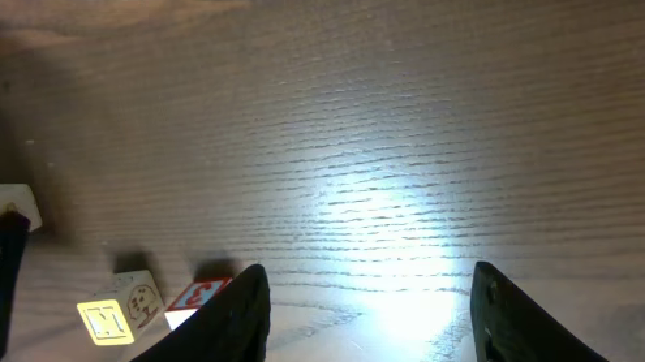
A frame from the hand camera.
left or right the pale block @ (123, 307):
left
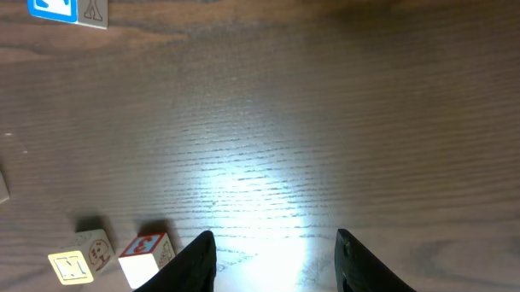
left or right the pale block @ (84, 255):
left
